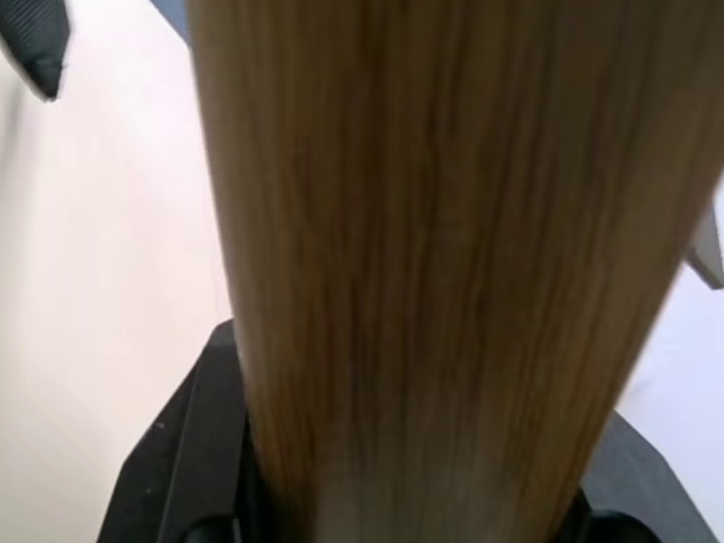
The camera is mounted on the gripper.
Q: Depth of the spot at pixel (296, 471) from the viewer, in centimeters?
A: 5.9 centimeters.
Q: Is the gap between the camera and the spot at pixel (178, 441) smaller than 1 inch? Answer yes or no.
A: No.
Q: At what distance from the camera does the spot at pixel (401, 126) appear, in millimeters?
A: 43 millimeters.
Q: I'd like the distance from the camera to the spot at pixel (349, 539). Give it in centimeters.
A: 6.2 centimeters.
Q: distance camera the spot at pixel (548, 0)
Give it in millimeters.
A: 39 millimeters.
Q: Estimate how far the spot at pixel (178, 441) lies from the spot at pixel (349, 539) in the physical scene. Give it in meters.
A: 0.019 meters.
